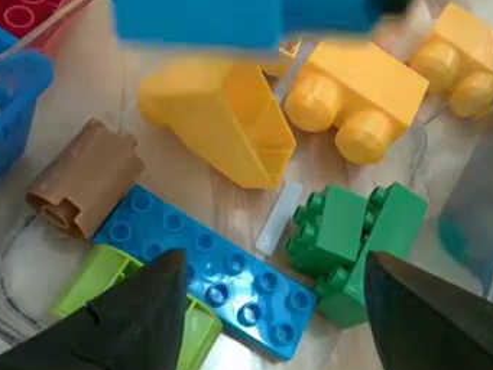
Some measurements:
> If the robot picked up the blue brick at [263, 304], would it need to carry it left or right to reach the green brick at [398, 207]?
right
> Which vertical direction in the image is the blue brick at [263, 304] from the green brick at [398, 207]? Answer up or down.
down
> Would the fingertips overshoot the blue brick at [263, 304] if the gripper advanced 10 centimeters? Reply YES or NO.
YES
